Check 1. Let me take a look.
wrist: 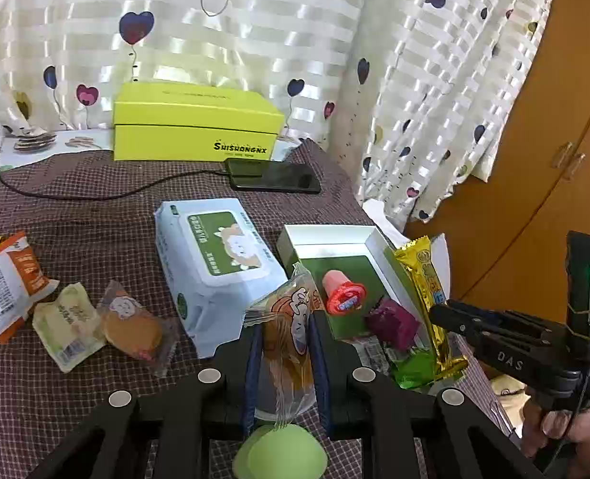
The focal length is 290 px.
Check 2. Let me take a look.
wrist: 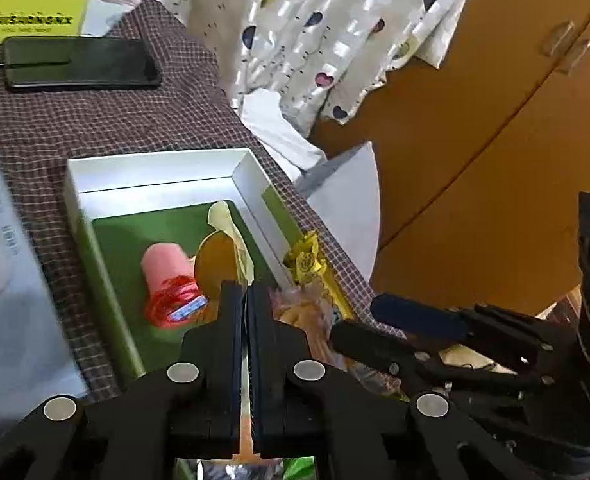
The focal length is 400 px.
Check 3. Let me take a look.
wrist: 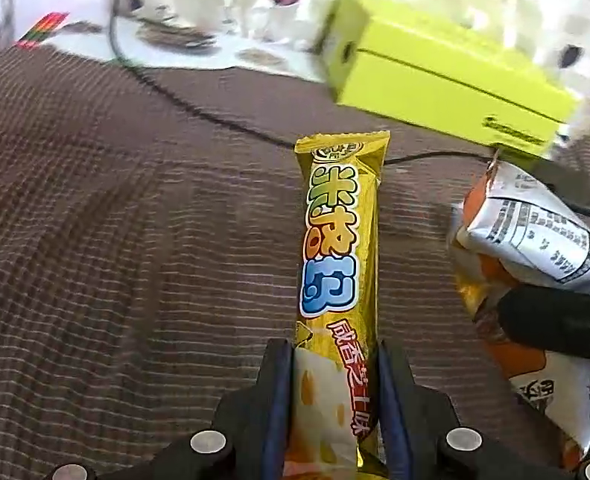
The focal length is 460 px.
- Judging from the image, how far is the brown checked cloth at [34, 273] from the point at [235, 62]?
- Around 0.335 m.
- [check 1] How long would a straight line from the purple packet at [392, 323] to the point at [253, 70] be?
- Roughly 0.522 m.
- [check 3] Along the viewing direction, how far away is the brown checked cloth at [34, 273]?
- It's roughly 0.216 m from the lens.
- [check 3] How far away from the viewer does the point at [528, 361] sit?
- Depth: 0.130 m.
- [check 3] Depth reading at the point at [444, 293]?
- Somewhere near 0.294 m.
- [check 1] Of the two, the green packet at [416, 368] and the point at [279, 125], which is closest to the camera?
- Looks like the green packet at [416, 368].
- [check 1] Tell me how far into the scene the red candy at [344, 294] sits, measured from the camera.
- The depth is 0.304 m.
